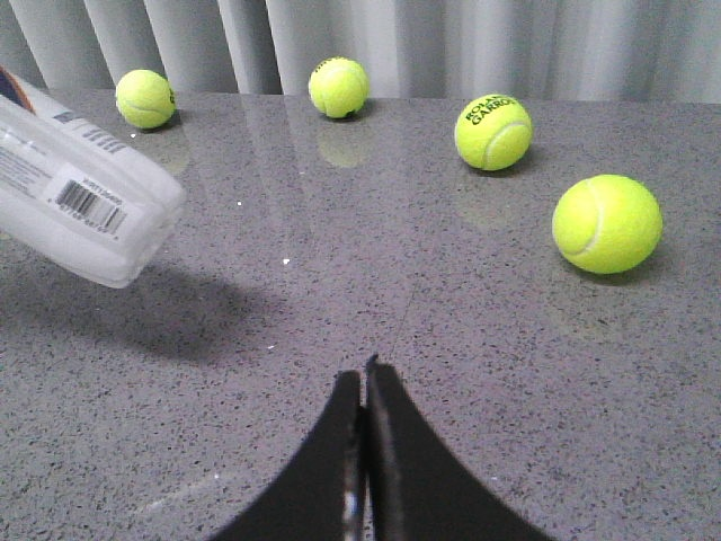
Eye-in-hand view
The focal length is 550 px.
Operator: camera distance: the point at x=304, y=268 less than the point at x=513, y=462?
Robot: No
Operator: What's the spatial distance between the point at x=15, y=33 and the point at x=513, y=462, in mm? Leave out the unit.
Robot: 942
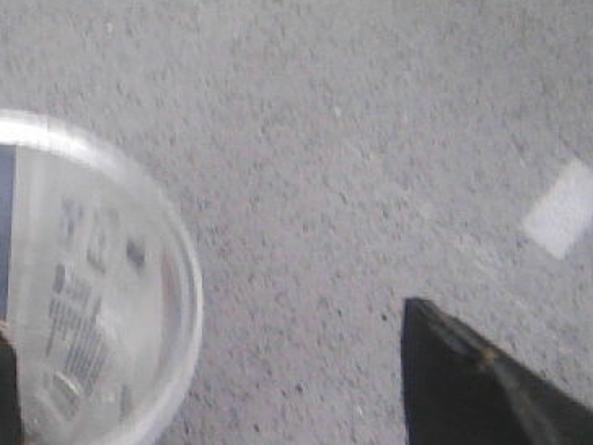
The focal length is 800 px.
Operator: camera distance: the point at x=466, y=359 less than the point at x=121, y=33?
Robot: Yes
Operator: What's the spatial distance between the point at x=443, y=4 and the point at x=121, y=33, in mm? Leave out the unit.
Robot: 201
